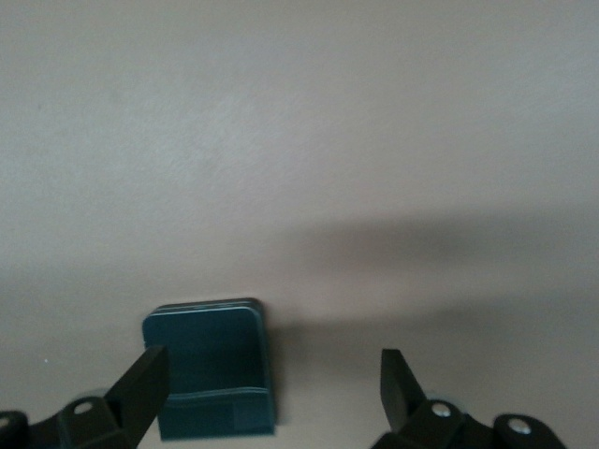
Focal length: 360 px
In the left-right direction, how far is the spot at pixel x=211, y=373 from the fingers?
With respect to the gripper tips, the lateral displacement of the spot at pixel x=211, y=373 is 4.2 centimetres left.
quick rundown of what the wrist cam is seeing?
A dark teal, rectangular item with rounded top corners sits on a plain, light greyish-beige surface, near the left gripper finger. Two black gripper fingers come in from the bottom corners, and soft shadows fall across the right side. The rest of the surface looks mostly bare.
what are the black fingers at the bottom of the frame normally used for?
Gripping and holding objects
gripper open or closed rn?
Open
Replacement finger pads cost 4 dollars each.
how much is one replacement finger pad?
4 dollars
